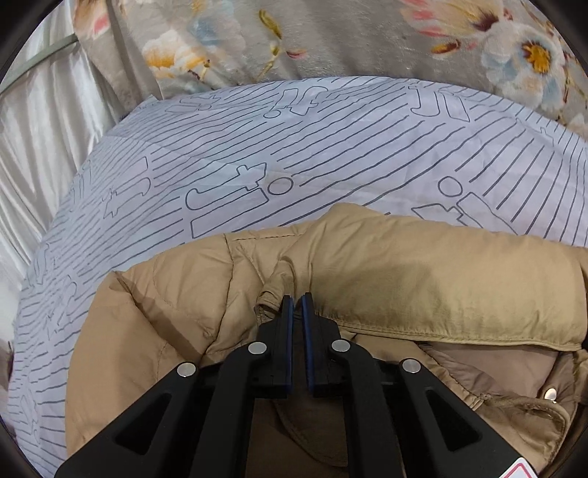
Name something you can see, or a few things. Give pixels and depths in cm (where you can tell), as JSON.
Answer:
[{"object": "flowery blanket", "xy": [331, 40]}, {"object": "striped sheet", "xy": [294, 147], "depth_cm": 24.1}]

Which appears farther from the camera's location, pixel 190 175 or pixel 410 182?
pixel 190 175

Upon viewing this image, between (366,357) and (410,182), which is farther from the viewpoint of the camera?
(410,182)

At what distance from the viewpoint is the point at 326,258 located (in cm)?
11.7

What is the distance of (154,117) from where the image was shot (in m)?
0.327

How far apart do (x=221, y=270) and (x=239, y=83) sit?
44.5 cm

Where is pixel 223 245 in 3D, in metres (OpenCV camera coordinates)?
(-0.047, -0.001, 0.142)

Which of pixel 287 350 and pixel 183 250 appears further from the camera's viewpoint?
pixel 183 250

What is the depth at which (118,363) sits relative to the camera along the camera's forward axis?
7.7cm

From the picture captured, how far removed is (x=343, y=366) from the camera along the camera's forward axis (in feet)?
0.227

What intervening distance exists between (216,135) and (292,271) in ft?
0.865

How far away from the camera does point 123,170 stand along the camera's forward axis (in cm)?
27.7

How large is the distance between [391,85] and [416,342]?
1.126 feet

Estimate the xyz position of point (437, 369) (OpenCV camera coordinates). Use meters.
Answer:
(0.061, 0.053, 0.074)

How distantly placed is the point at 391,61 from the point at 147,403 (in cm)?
45.8

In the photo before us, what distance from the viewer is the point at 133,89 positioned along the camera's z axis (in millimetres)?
362

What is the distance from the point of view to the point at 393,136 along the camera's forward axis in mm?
208

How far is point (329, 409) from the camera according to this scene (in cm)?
7.8
